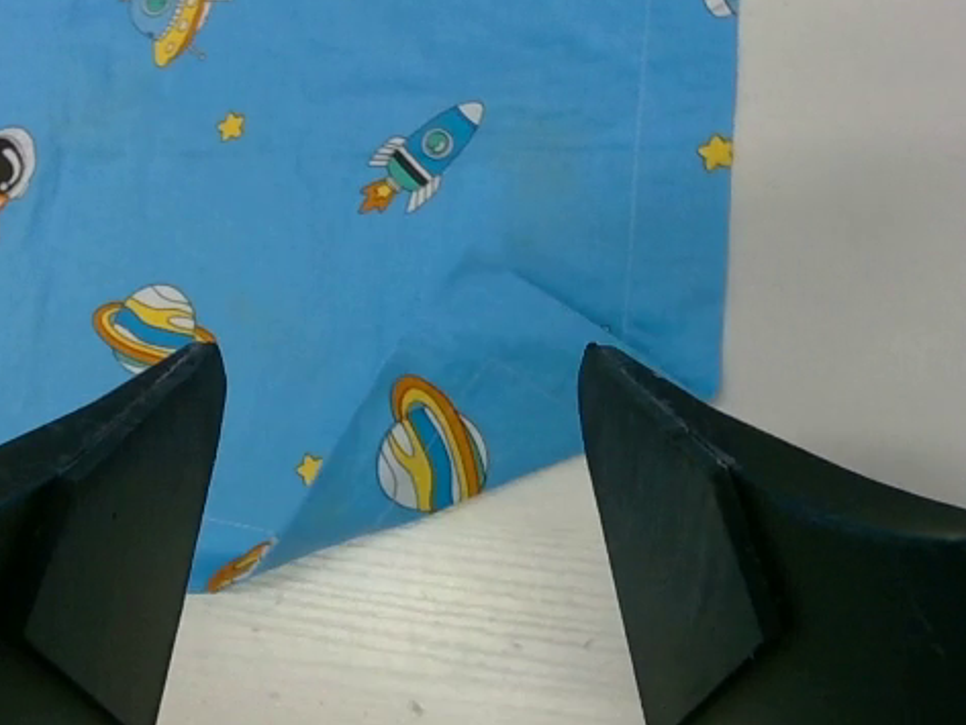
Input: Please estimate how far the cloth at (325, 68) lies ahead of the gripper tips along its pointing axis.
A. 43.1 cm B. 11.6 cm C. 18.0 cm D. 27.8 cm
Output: C. 18.0 cm
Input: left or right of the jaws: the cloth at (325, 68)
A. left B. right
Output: A. left
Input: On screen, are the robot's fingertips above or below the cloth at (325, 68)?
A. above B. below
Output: B. below
